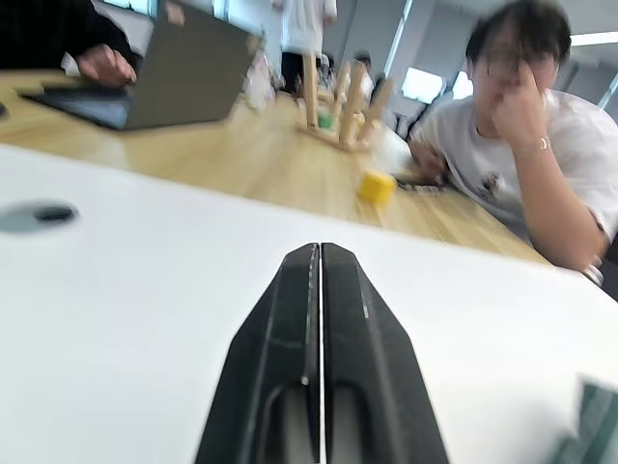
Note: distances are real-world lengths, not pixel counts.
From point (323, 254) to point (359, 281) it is 16 mm.
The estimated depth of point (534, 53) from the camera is 549 mm.
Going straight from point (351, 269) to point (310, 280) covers 12 mm.
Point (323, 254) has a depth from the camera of 83 mm.
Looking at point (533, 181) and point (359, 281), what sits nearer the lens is point (359, 281).
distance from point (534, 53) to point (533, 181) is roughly 247 mm
